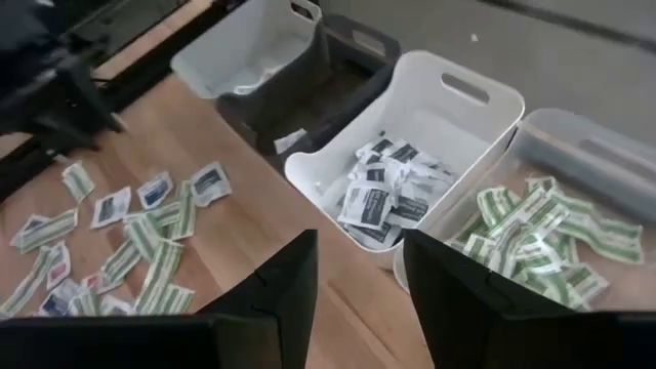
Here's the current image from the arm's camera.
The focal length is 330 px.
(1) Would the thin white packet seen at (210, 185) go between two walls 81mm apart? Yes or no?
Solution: yes
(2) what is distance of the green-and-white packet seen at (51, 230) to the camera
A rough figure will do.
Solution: about 466mm
